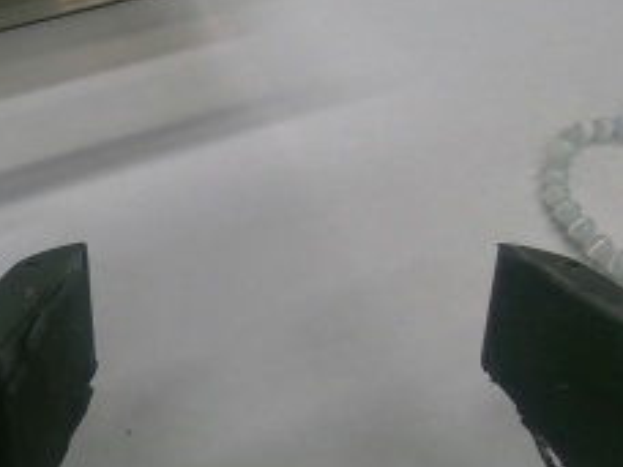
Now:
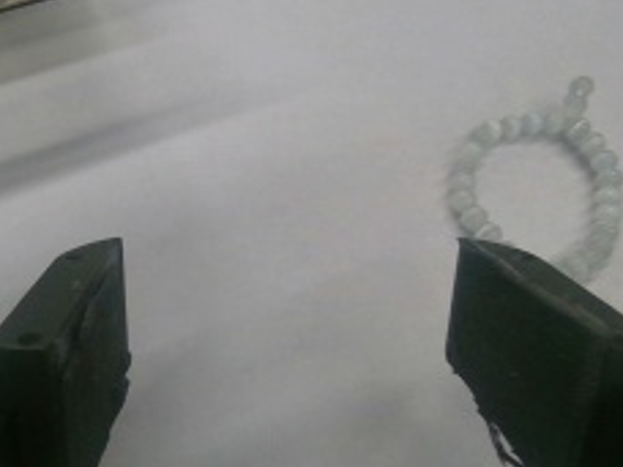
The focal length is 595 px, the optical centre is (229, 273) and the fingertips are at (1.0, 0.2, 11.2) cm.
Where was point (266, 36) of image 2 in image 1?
[366, 33]
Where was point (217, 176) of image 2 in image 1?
[318, 161]
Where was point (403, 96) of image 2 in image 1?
[496, 95]
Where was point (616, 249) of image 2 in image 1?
out of view
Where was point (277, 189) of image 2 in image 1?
[374, 176]
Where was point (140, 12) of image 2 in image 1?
[244, 7]
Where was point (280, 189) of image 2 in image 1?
[377, 177]
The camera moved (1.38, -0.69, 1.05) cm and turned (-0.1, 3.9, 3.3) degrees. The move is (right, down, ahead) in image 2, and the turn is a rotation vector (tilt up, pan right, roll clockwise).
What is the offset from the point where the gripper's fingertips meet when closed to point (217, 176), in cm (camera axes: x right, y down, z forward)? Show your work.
In image 1: (318, 161)
Lens distortion: small
Without the rotation = (318, 161) rotated by (0.1, -3.9, -3.3) degrees = (270, 157)
Parallax in x = 270 - 217 = 53 px
Pixels from centre = 270 - 229 = 41 px
Depth = (focal length · move right - pixels from centre · move ahead) / parallax = (595 · 1.38 - 41 · 1.05) / 53 = (821.1 - 43.05) / 53 = 778.05 / 53 = 14.7 cm
Right of the camera = (x - centre x) · depth / focal length = (217 - 229) · 14.7 / 595 = -0.3 cm
Down from the camera = (y - centre y) · depth / focal length = (176 - 273) · 14.7 / 595 = -2.4 cm
Offset = (right, down, depth) - fingertips = (-0.3, -2.4, 14.7) - (1.0, 0.2, 11.2) = (-1.3, -2.6, 3.5) cm
Between the fingers? no
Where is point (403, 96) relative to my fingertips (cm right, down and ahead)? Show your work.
In image 1: (496, 95)
Lens distortion: small
Without the rotation = (496, 95) rotated by (0.1, -3.9, -3.3) degrees = (439, 85)
Parallax in x = 439 - 403 = 36 px
Pixels from centre = 439 - 229 = 210 px
Depth = (focal length · move right - pixels from centre · move ahead) / parallax = (595 · 1.38 - 210 · 1.05) / 36 = (821.1 - 220.5) / 36 = 600.6 / 36 = 16.7 cm
Right of the camera = (x - centre x) · depth / focal length = (403 - 229) · 16.7 / 595 = 4.9 cm
Down from the camera = (y - centre y) · depth / focal length = (96 - 273) · 16.7 / 595 = -5.0 cm
Offset = (right, down, depth) - fingertips = (4.9, -5.0, 16.7) - (1.0, 0.2, 11.2) = (3.9, -5.2, 5.5) cm
Between the fingers? no
